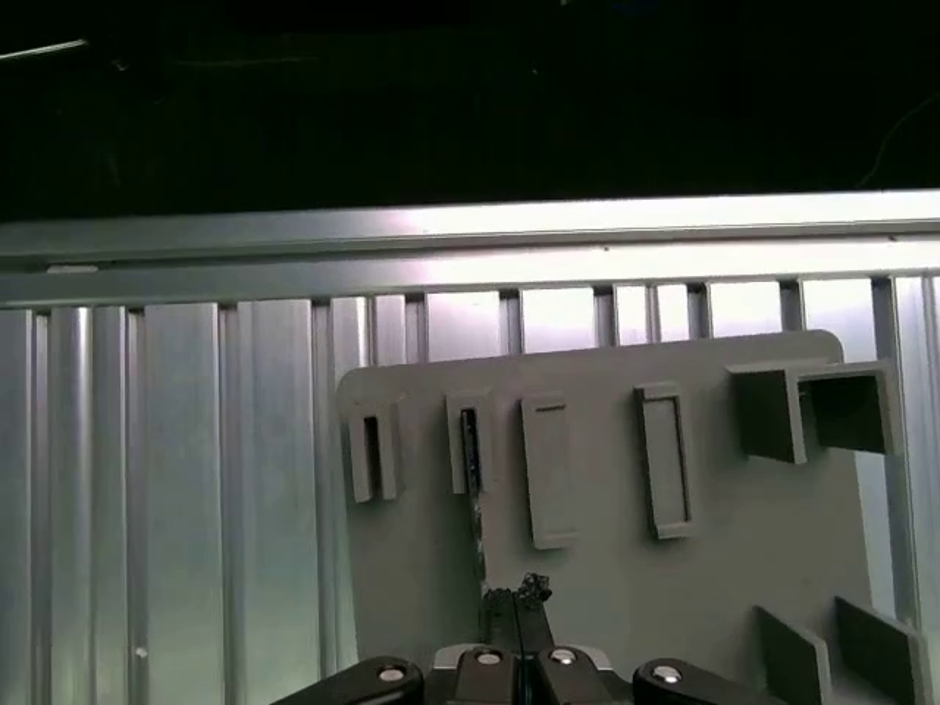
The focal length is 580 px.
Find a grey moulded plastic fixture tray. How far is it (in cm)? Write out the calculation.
Pixel: (673, 478)
Edges: (351, 557), (860, 518)
Apparent size = √((860 − 351)² + (557 − 518)²) = 510 px
Physical size ≈ 20.7 cm
Distance from the camera = focal length × physical size ÷ apparent size = 580 × 20.7 ÷ 510 = 23.5 cm
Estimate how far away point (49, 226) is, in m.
0.243
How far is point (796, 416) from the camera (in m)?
0.199
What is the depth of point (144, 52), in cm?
94.2
